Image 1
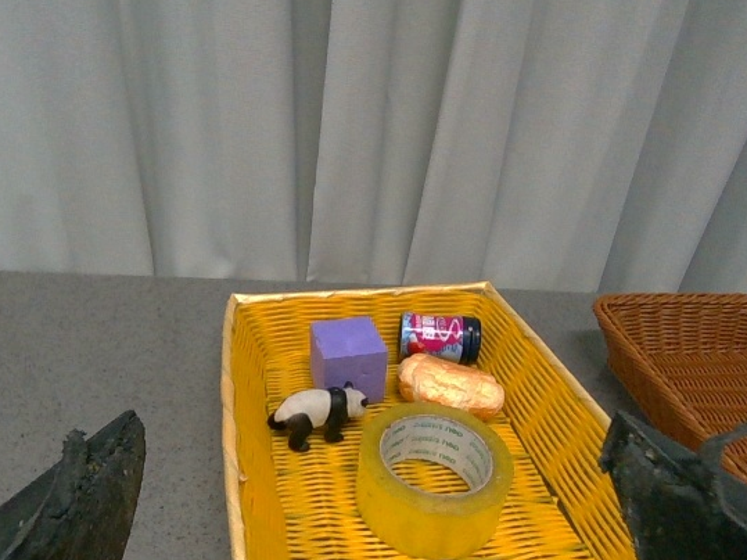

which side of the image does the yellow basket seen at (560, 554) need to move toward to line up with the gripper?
left

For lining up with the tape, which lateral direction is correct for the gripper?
right

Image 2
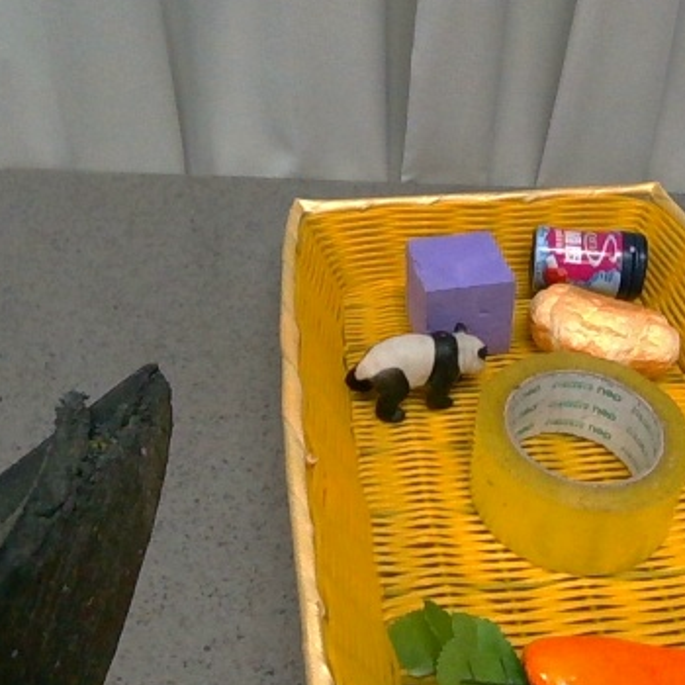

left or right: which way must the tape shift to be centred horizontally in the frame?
left

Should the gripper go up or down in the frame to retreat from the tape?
up

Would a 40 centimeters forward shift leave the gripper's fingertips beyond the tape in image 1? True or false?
True

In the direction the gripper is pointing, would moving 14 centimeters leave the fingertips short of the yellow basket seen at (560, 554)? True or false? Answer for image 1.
True

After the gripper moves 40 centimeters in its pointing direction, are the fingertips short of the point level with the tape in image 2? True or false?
False

